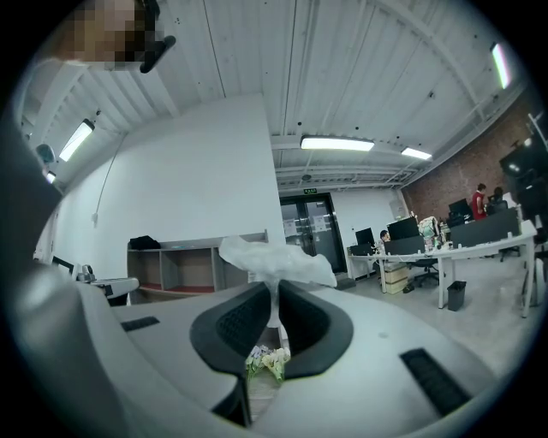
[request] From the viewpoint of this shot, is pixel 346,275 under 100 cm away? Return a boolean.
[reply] False
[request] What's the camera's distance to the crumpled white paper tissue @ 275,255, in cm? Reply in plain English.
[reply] Seen from the camera, the crumpled white paper tissue @ 275,255 lies at a depth of 10.1 cm.
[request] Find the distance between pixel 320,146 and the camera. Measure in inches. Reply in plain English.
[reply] Pixel 320,146 sits 61.9 in from the camera.
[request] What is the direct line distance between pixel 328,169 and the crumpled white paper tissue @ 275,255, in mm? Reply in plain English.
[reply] The actual distance between pixel 328,169 and the crumpled white paper tissue @ 275,255 is close to 2971 mm.
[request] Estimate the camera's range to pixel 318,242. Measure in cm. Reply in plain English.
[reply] Pixel 318,242 is at a depth of 338.8 cm.
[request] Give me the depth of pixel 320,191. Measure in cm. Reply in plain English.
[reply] The camera sees pixel 320,191 at a depth of 365.9 cm.
